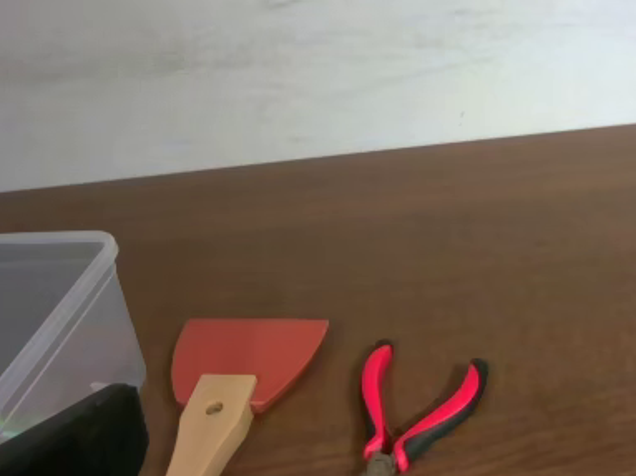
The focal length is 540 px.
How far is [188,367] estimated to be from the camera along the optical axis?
1.167ft

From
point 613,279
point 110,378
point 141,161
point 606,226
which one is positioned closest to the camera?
point 110,378

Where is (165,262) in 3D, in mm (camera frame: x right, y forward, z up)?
(-127, 483, -21)

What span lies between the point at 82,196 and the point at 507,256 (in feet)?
1.50

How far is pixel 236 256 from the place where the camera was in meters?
0.47

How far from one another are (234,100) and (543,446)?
477 mm

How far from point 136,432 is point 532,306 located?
12.51 inches

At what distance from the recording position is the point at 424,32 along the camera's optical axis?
56.3 cm

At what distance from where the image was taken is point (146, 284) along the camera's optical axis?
18.01 inches

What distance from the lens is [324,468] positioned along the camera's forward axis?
0.29 meters

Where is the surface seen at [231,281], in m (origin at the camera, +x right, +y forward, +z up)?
(-0.066, 0.444, -0.034)

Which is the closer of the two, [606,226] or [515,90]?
[606,226]

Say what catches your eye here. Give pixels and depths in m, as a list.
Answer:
- wooden handle (231, 393): 0.322 m

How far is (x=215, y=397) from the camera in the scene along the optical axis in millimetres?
321

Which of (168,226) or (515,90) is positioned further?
(515,90)

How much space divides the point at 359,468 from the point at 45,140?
0.53 metres

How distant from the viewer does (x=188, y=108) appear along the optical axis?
61.9 cm

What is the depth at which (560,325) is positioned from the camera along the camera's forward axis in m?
0.34
